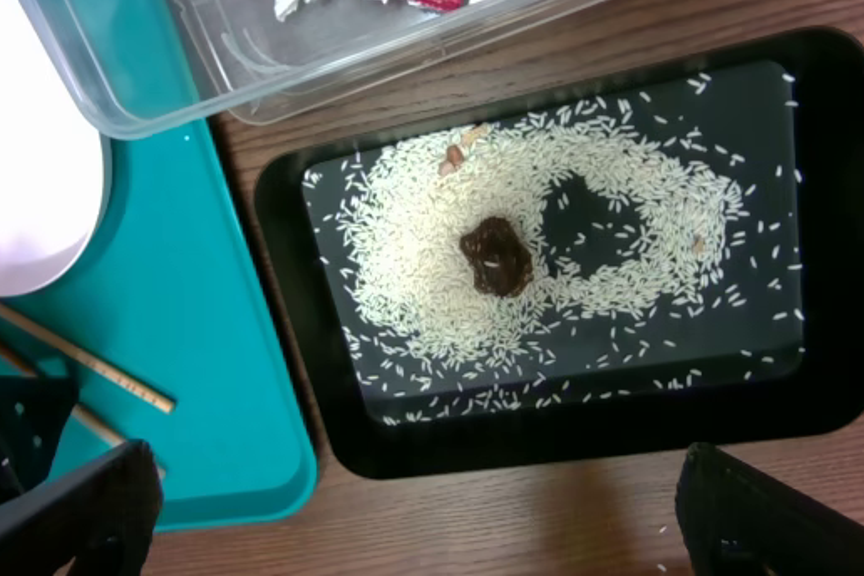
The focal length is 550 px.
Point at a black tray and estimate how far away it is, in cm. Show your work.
Position in the image: (806, 397)
Endpoints: (551, 91), (636, 451)
Size in the image = √((636 - 551)² + (451 - 91)²) = 370 px
True size ≈ 19.9 cm
Depth = focal length × true size / size in the image = 550 × 19.9 / 370 = 29.6 cm
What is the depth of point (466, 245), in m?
0.29
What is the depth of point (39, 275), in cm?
32.6
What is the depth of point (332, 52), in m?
0.27
